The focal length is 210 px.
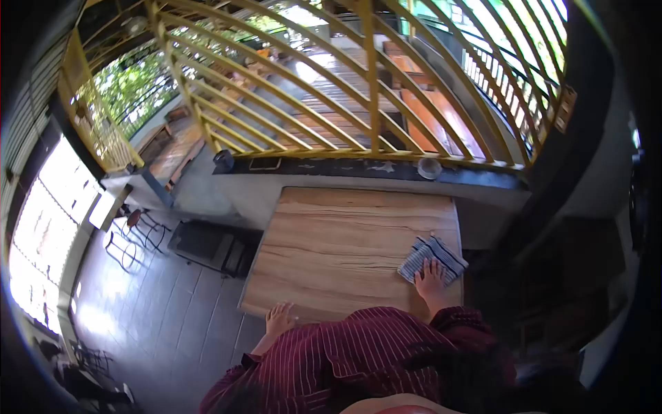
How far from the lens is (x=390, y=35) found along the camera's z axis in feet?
1.641

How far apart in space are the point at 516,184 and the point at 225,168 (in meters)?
1.567

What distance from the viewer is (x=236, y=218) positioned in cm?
145.3

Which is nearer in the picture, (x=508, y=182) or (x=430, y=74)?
(x=430, y=74)

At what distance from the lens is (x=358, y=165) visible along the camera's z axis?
93.3 centimetres

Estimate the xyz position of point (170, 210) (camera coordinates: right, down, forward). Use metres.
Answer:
(-1.614, 0.074, 1.813)

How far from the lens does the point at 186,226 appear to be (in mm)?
1764

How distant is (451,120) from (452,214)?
1.247 meters

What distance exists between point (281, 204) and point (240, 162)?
1.220 feet

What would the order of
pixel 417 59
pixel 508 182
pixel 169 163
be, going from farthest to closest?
1. pixel 169 163
2. pixel 508 182
3. pixel 417 59

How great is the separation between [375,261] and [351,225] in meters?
0.189

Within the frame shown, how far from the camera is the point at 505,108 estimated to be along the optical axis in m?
0.562

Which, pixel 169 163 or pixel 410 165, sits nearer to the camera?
pixel 410 165

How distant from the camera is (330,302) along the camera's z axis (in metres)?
0.652

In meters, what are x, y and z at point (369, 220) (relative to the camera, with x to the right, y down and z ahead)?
(0.187, 0.070, 0.852)

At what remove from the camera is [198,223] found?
1.685 m

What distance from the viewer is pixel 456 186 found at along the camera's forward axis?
0.821m

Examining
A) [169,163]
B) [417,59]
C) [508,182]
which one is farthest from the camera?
[169,163]

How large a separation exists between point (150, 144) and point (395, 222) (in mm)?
4145

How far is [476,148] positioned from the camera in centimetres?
106.1

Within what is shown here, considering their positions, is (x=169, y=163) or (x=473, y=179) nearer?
(x=473, y=179)

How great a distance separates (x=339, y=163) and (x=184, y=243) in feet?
5.969

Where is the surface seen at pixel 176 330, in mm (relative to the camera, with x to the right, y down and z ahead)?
(-1311, 1132, 1284)
